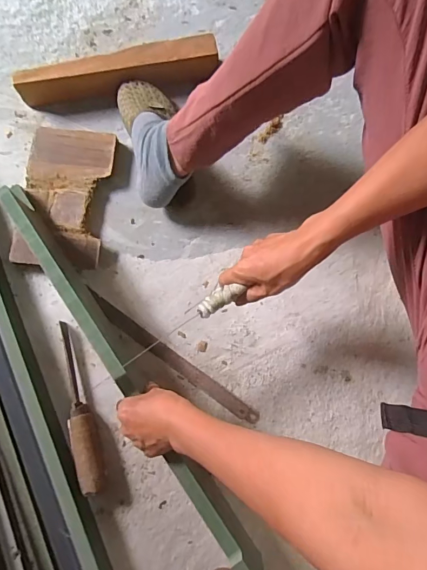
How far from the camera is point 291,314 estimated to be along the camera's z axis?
22.80 inches

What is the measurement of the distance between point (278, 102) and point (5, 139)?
0.46m

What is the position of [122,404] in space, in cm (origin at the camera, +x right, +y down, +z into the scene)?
(-10.5, 13.8, 45.3)

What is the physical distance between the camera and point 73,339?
1.866 feet

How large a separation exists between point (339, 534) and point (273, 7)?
449mm

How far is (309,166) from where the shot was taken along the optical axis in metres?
0.64

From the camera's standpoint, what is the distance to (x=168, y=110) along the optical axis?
1.998 feet

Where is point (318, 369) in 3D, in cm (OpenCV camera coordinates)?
(15.3, 12.4, 56.4)

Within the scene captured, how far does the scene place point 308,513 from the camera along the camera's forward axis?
243 millimetres

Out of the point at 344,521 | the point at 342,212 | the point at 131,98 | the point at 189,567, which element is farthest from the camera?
the point at 131,98

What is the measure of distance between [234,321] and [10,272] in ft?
1.11

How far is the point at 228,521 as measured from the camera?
0.45 m

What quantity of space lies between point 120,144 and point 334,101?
364 millimetres

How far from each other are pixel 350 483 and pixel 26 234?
0.46 m

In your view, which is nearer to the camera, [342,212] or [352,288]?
[342,212]

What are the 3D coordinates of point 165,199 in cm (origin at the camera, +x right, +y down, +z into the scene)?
(-6.9, -12.3, 57.0)

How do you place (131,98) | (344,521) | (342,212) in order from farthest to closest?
(131,98), (342,212), (344,521)

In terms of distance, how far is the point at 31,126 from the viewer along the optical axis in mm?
652

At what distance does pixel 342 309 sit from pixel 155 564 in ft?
1.43

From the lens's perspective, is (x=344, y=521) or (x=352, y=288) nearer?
(x=344, y=521)

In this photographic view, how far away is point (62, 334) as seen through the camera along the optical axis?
573 millimetres

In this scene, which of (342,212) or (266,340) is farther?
(266,340)

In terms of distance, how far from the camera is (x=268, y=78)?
40.8cm
